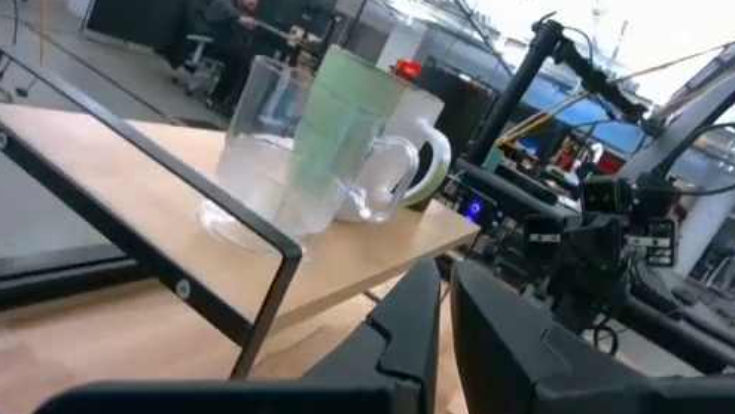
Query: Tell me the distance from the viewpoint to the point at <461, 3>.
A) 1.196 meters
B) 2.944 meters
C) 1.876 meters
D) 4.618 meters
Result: D
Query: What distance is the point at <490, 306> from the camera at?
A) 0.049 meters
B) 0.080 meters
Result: B
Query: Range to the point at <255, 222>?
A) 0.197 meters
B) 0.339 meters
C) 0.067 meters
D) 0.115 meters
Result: A
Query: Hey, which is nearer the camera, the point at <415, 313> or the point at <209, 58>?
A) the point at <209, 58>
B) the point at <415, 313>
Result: B
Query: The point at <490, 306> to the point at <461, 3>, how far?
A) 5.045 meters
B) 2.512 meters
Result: A
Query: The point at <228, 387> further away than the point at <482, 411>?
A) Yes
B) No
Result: B
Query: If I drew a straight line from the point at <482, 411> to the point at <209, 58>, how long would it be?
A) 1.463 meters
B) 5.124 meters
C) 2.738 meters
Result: B
